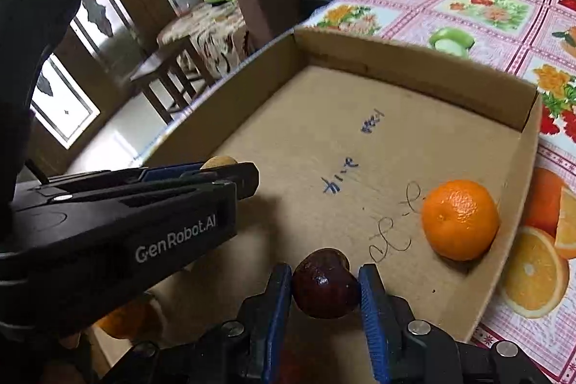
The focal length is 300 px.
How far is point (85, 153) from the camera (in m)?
2.134
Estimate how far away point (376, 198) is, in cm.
16.1
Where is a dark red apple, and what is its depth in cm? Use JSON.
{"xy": [325, 290], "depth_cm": 11.1}
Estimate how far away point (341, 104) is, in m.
0.211
